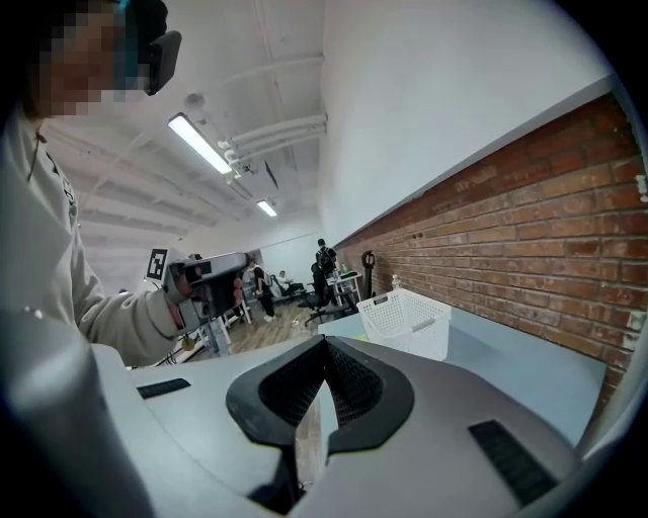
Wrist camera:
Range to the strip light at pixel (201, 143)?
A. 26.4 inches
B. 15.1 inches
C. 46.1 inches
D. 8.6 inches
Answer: C
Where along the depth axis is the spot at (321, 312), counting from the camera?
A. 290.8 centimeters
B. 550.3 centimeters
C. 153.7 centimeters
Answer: A
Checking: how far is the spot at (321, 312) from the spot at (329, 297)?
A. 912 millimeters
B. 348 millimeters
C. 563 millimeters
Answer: B
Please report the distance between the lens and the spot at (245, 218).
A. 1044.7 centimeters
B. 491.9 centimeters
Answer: B
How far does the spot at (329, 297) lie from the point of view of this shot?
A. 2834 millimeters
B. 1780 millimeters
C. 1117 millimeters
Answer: A
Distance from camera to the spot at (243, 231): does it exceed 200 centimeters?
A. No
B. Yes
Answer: B
